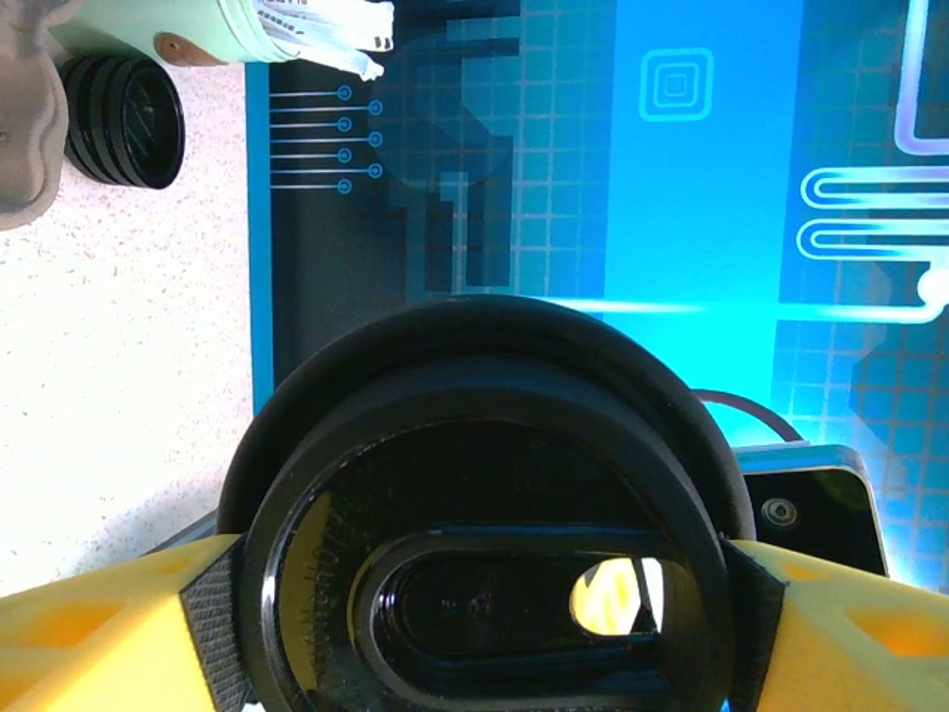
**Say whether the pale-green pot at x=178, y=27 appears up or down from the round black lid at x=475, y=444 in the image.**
Up.

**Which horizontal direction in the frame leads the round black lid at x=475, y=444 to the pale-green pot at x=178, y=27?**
Left.

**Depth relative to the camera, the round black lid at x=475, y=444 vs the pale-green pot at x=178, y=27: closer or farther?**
Closer.

